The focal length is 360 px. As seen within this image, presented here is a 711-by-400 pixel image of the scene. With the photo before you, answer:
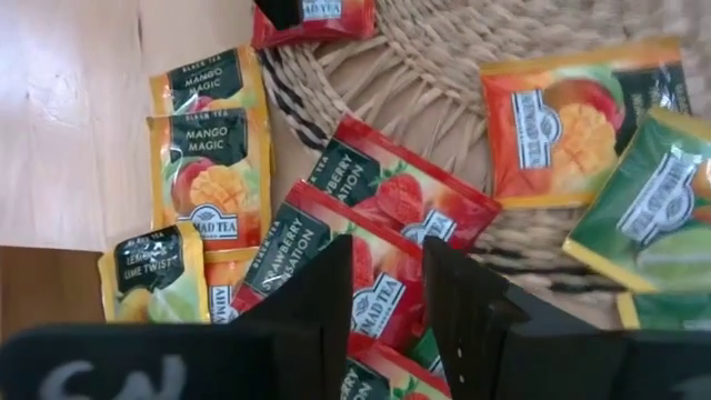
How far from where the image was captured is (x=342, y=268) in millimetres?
85

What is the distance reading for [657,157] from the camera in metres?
0.139

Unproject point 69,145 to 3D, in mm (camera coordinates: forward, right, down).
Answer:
(218, -174, -33)

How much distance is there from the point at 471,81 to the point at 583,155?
2.27 inches

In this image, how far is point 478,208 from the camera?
5.81 inches

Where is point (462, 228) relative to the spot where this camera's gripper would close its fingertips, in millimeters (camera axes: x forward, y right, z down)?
(38, 34, -7)

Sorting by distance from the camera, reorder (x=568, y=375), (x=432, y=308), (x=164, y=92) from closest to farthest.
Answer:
(x=568, y=375) < (x=432, y=308) < (x=164, y=92)

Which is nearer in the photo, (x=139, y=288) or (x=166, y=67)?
(x=139, y=288)

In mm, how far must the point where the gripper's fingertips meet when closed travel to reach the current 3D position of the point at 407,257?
41

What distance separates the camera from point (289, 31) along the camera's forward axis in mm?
185

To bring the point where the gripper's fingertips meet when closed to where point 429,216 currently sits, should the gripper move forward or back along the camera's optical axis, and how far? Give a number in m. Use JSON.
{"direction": "forward", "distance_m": 0.040}

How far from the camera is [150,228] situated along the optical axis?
0.193 m

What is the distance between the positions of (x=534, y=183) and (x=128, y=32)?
0.252 metres

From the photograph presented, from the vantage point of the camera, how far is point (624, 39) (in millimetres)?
157

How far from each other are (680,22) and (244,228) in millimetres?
213

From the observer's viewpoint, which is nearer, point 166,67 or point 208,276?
point 208,276

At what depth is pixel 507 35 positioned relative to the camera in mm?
167

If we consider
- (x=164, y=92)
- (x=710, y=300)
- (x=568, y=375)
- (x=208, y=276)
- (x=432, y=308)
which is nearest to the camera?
(x=568, y=375)

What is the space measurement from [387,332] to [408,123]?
9.5cm

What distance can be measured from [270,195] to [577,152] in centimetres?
13.7

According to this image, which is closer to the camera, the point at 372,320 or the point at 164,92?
the point at 372,320

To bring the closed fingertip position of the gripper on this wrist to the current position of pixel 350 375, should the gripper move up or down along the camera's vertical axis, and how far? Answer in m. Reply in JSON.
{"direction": "down", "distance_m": 0.054}

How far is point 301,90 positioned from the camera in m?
0.188

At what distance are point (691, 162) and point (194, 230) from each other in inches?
8.38

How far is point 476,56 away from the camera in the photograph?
169mm

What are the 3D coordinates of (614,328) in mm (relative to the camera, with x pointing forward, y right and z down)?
(138, 101, 50)

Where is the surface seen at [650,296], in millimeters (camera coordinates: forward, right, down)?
(135, 112, 37)
